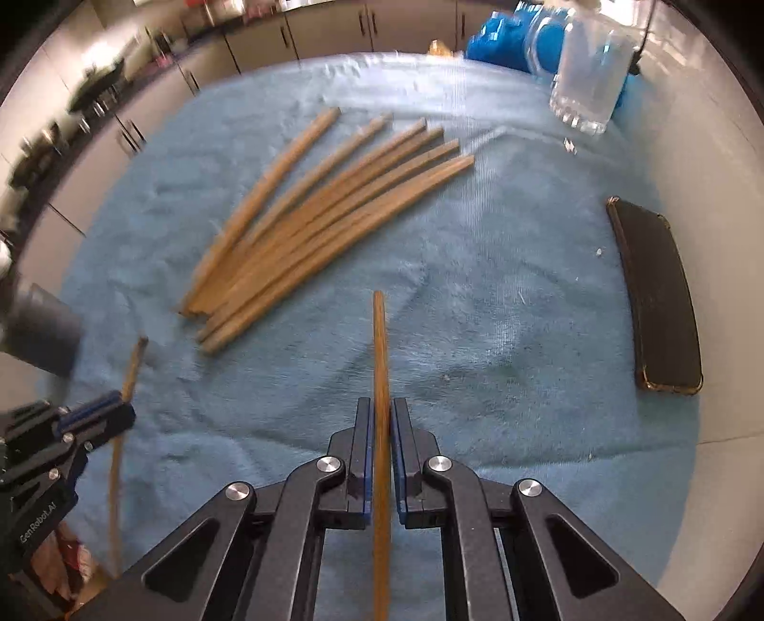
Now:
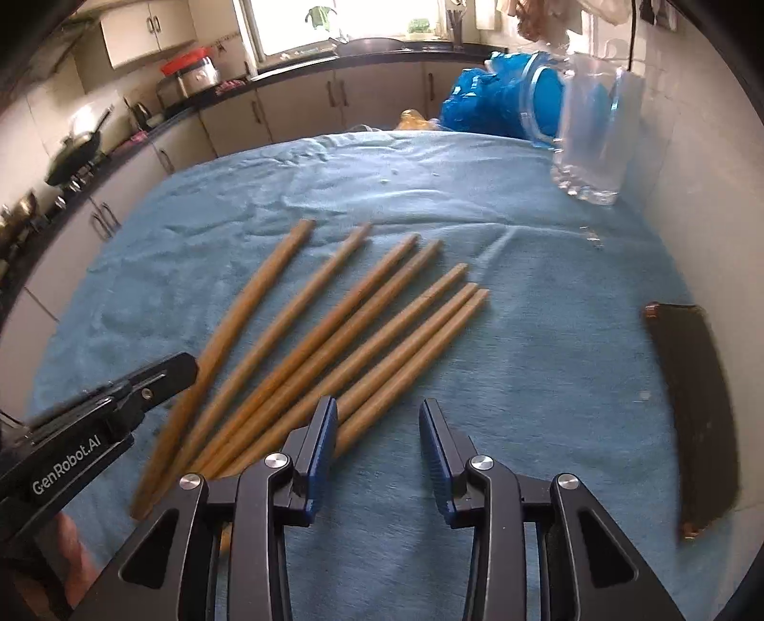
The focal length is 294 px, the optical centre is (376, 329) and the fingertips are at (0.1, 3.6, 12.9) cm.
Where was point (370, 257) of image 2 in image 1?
[390, 133]
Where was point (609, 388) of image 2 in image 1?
[566, 237]
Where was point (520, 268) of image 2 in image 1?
[503, 152]
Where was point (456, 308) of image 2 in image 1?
[448, 165]
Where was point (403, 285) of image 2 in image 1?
[412, 150]
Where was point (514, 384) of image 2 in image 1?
[484, 216]
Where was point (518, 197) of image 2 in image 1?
[513, 111]
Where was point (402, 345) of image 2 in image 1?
[408, 180]
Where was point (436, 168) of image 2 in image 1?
[450, 85]
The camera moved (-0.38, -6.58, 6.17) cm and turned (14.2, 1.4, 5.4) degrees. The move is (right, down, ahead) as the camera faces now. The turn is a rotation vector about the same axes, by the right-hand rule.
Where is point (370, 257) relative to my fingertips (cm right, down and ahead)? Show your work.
Same point in image 1: (390, 133)
Lens distortion: too large to triangulate
Depth ≈ 18.8 cm
Right of the camera = (x - centre x) × depth / focal length = (370 - 376) × 18.8 / 294 = -0.4 cm
Down from the camera = (y - centre y) × depth / focal length = (257 - 329) × 18.8 / 294 = -4.6 cm
From the fingertips = (right, down, depth) - fingertips = (-0.4, -4.6, 18.8) - (0.1, 3.6, 12.9) = (-0.5, -8.2, 5.9) cm
Between the fingers? no
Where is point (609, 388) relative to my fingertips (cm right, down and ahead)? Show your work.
Same point in image 1: (566, 237)
Lens distortion: too large to triangulate
Depth ≈ 12.1 cm
Right of the camera ≈ 12.7 cm
Down from the camera ≈ 3.2 cm
From the fingertips = (right, down, depth) - fingertips = (12.7, 3.2, 12.1) - (0.1, 3.6, 12.9) = (12.6, -0.4, -0.8) cm
Between the fingers? no
